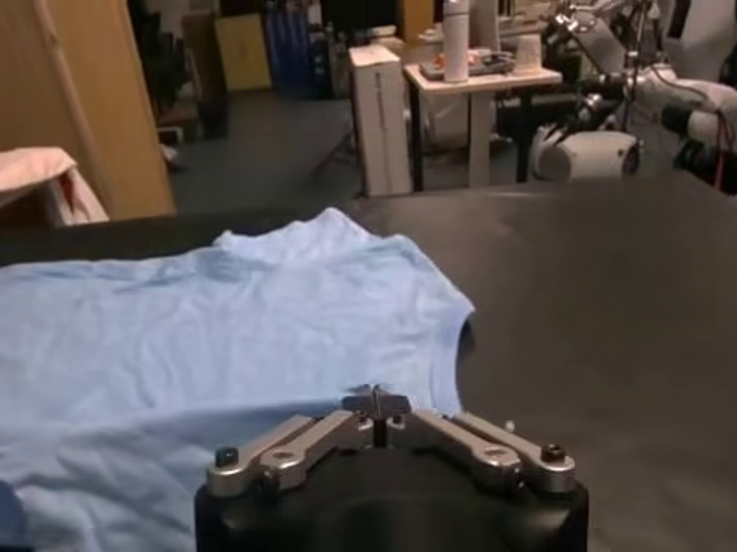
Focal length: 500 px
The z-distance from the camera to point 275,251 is 0.513 m.
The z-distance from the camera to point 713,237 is 0.475 m.
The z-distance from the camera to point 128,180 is 2.489 m.
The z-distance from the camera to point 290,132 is 4.540 m.
